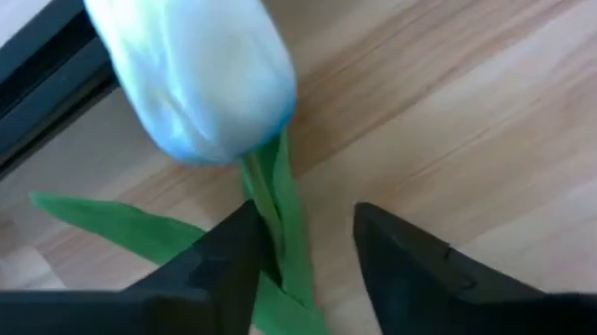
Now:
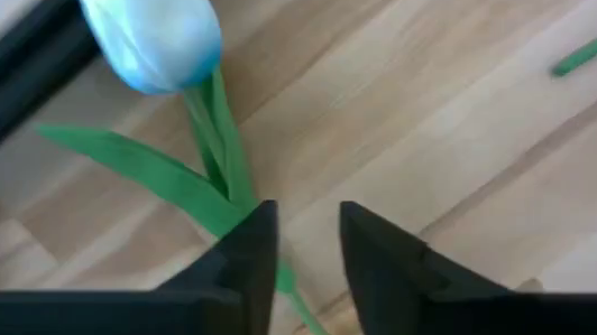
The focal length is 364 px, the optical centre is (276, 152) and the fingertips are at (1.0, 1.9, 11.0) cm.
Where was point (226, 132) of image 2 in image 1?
[283, 200]
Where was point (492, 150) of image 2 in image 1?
out of view
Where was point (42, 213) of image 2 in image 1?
[65, 246]
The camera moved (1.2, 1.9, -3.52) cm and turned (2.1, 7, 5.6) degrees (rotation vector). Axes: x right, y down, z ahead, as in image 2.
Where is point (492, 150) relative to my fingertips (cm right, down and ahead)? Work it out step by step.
Same point in image 1: out of view, so can't triangulate
Estimated depth: about 14.5 cm
Right of the camera = (x - centre x) * depth / focal length = (492 - 276) * 14.5 / 364 = 8.6 cm
Down from the camera = (y - centre y) * depth / focal length = (150 - 152) * 14.5 / 364 = -0.1 cm
Offset = (right, down, depth) - fingertips = (8.6, -0.1, 14.5) - (1.0, 1.9, 11.0) = (7.6, -2.0, 3.5) cm
Is that point where the fingertips would close? no
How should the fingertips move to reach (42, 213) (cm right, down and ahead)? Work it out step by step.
Same point in image 1: (65, 246)
Lens distortion: small
Corrected for the turn = (65, 246) rotated by (-2.1, -7, -5.6) degrees = (10, 293)
Disparity in y = 293 - 213 = 80 px
Pixels from centre = 293 - 152 = 141 px
Depth = (focal length * move down - pixels from centre * move ahead) / disparity = (364 * 1.9 - 141 * (-3.52)) / 80 = (691.6 - (-496.32)) / 80 = 1187.92 / 80 = 14.8 cm
Right of the camera = (x - centre x) * depth / focal length = (42 - 276) * 14.8 / 364 = -9.5 cm
Down from the camera = (y - centre y) * depth / focal length = (213 - 152) * 14.8 / 364 = 2.5 cm
Offset = (right, down, depth) - fingertips = (-9.5, 2.5, 14.8) - (1.0, 1.9, 11.0) = (-10.5, 0.6, 3.8) cm
Is that point where the fingertips would close? no
